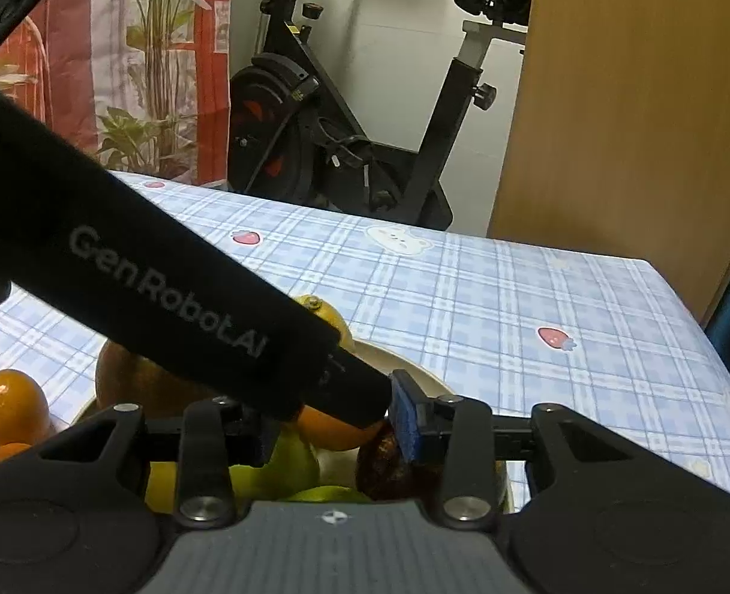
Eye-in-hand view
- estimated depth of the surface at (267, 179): 125.4 centimeters
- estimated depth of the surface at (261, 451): 9.4 centimeters
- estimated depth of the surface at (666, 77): 33.6 centimeters
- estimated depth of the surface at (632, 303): 35.3 centimeters
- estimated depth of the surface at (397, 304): 31.2 centimeters
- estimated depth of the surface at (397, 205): 102.6 centimeters
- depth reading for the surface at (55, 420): 18.8 centimeters
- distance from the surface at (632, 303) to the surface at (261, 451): 37.1 centimeters
